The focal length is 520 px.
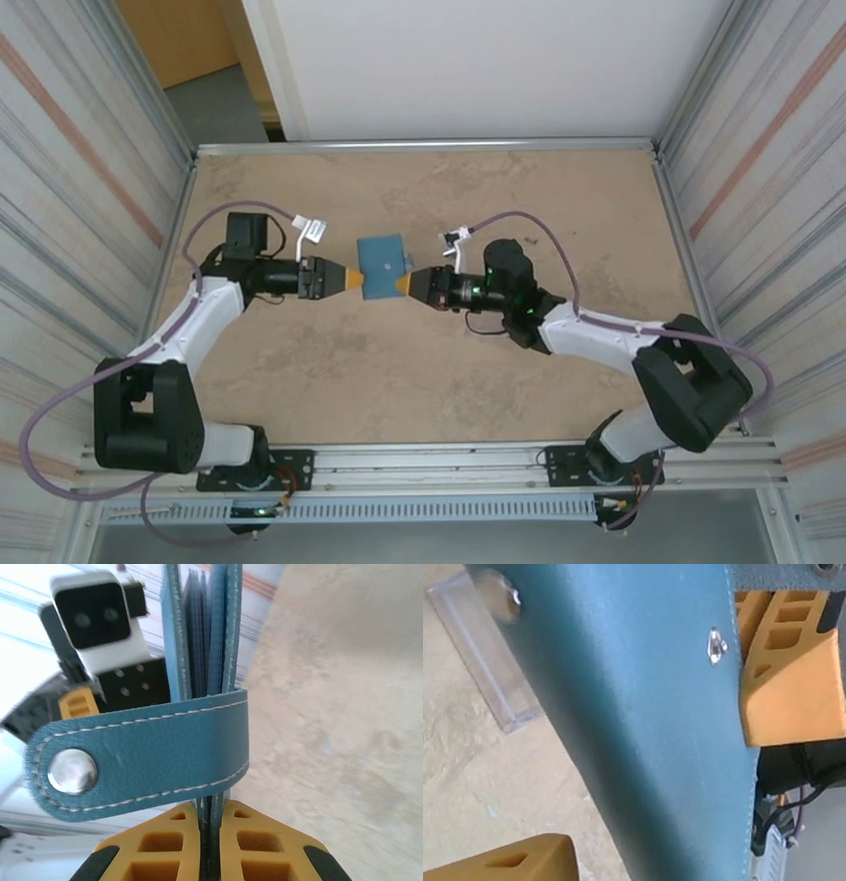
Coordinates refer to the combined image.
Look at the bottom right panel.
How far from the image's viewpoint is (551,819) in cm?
35.9

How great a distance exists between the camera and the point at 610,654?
0.07 meters

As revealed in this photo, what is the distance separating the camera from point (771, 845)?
582mm

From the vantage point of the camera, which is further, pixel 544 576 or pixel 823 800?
pixel 823 800

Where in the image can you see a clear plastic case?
[473,631]

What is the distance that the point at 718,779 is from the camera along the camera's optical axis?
0.11 metres

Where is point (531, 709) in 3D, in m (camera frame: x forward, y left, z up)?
(0.380, 0.070, 0.010)

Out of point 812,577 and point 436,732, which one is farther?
point 436,732

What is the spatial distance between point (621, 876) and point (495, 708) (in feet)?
0.48

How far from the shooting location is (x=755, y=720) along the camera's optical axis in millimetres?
141

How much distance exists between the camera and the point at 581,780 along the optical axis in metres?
0.39

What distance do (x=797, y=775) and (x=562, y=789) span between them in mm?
286

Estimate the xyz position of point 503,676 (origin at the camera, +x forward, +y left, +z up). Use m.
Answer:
(0.369, 0.087, 0.032)

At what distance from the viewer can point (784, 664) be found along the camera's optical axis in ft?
0.46

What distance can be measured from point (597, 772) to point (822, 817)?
28.97 inches

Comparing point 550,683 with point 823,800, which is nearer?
point 550,683

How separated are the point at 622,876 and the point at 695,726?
12.23 inches

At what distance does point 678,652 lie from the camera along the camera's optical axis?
0.299 ft
